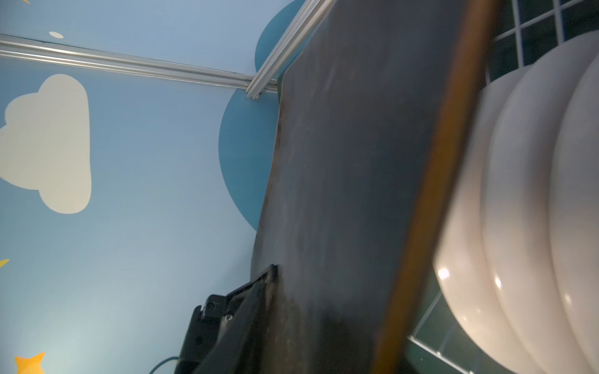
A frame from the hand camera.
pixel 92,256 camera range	51.8 cm
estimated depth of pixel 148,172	58.3 cm
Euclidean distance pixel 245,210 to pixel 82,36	56.6 cm
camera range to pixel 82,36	47.5 cm
